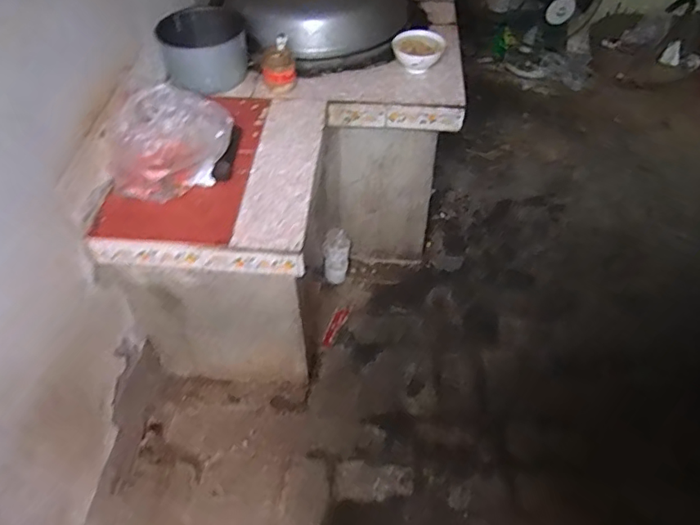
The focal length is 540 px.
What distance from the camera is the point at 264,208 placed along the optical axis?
1045mm

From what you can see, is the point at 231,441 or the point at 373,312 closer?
the point at 231,441

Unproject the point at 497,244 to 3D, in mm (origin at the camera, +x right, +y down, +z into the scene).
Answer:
(468, -58, 1722)

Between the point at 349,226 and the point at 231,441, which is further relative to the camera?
the point at 349,226

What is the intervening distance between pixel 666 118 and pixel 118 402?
202.2 centimetres

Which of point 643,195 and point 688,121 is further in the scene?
point 688,121

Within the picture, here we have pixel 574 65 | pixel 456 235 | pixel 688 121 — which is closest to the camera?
pixel 456 235

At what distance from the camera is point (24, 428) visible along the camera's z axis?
0.83 m

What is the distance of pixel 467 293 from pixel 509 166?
1.986 feet

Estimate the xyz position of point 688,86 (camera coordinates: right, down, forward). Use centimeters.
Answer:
(123.2, -64.1, 199.9)

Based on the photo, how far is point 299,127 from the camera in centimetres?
120.7

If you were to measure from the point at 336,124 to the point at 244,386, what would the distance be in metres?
0.72

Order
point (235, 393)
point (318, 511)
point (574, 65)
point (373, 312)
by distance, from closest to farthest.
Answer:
point (318, 511), point (235, 393), point (373, 312), point (574, 65)

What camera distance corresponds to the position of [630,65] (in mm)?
2070

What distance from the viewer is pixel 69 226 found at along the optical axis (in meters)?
0.92

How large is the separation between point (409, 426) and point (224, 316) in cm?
54.2

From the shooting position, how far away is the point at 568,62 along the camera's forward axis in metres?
2.16

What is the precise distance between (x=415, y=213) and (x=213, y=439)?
819mm

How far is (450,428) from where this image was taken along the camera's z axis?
4.460 ft

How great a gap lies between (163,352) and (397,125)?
0.82 m

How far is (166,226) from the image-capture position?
100.6 centimetres

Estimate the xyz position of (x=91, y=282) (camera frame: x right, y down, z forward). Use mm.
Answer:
(-497, 39, 1011)

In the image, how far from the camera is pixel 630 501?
1246mm
